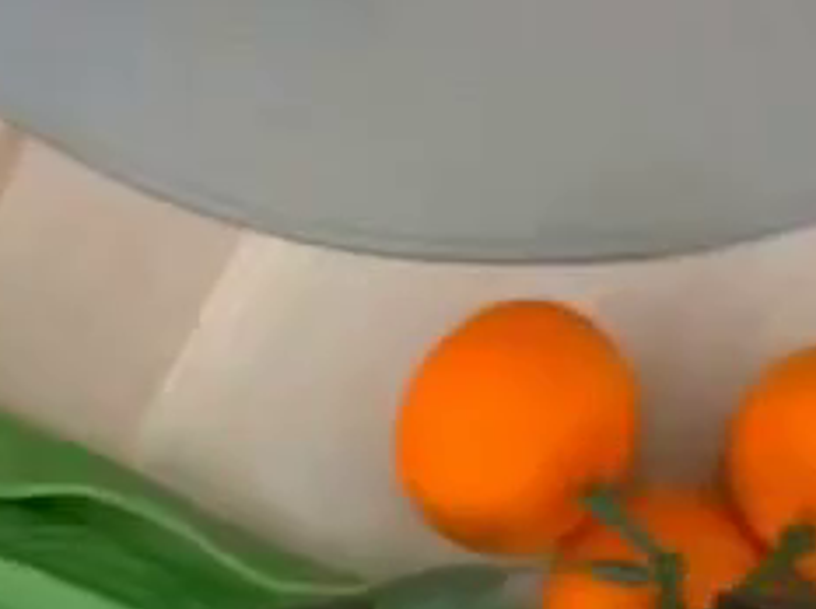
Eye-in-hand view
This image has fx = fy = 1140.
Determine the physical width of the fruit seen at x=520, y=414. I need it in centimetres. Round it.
4
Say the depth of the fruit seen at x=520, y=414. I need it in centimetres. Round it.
18
